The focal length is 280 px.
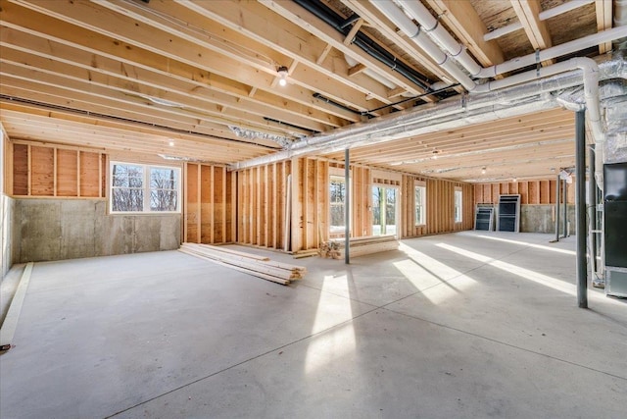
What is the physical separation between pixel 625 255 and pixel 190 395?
4886mm

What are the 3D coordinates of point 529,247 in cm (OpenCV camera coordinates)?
(620, 110, 798)

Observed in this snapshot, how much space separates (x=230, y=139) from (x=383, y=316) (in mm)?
4755

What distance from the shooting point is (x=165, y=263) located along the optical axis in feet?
19.7

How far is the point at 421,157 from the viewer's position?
7.84m

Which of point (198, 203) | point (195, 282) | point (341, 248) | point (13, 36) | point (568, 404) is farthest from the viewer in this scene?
point (198, 203)

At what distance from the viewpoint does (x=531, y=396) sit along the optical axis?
1714 mm

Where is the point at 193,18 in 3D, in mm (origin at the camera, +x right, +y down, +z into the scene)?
(-1028, -1637, 2381)

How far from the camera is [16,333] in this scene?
2631 millimetres

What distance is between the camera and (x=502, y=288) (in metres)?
3.98

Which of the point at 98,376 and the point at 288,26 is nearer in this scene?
the point at 98,376

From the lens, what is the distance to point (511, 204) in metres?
13.4

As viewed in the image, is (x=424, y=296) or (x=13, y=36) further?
(x=424, y=296)

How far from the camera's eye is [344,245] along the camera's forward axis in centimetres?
644

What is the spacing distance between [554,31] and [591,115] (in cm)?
104

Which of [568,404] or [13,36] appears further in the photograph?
[13,36]

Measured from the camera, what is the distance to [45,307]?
331 centimetres

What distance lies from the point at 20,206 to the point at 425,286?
27.4 ft

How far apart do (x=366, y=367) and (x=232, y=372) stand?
0.97 m

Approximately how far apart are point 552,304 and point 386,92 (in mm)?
3357

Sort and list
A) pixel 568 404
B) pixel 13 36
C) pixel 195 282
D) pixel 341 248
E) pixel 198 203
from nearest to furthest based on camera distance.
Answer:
pixel 568 404 → pixel 13 36 → pixel 195 282 → pixel 341 248 → pixel 198 203

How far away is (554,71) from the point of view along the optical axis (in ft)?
9.24

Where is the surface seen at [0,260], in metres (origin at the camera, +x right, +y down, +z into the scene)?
(-4.80, 0.78, 4.26)
